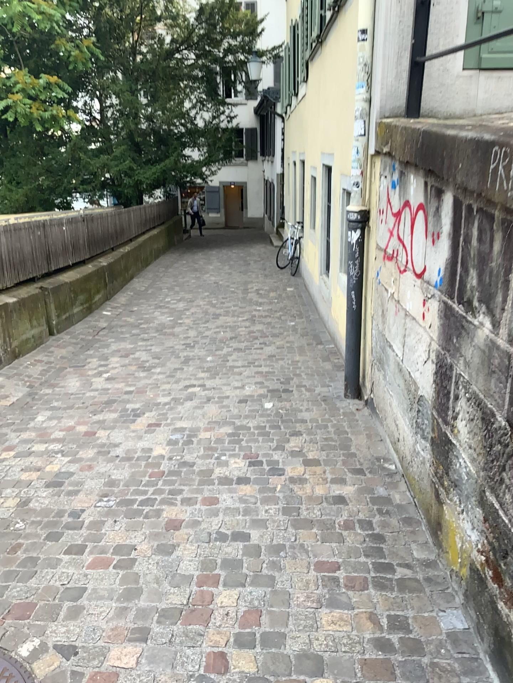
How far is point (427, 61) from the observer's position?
3.38 m

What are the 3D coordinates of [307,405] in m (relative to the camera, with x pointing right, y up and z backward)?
(0.37, -0.52, -4.10)

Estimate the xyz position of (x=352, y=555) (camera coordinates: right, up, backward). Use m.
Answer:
(0.41, -0.94, -2.42)

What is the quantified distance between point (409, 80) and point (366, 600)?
2863 mm

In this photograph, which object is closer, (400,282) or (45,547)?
(45,547)

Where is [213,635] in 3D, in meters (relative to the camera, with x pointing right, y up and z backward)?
(-0.14, -1.05, -1.98)

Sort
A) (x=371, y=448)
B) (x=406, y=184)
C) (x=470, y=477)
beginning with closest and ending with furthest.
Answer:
(x=470, y=477)
(x=406, y=184)
(x=371, y=448)

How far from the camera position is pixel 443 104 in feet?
11.2

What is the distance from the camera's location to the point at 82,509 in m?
2.83

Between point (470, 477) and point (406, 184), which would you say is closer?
point (470, 477)

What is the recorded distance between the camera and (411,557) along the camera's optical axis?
2369 mm

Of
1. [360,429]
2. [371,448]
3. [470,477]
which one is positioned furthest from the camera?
[360,429]

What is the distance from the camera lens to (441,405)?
2344mm

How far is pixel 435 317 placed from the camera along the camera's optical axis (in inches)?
95.7

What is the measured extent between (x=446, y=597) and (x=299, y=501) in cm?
89

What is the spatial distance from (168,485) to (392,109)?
2.56 metres

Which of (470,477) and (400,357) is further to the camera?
(400,357)

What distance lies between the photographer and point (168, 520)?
2.71 m

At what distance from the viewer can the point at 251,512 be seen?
9.06 ft

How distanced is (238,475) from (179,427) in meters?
0.82

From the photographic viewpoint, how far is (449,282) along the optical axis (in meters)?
2.24

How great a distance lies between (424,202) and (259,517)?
1.65 metres

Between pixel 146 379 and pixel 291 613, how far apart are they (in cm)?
303
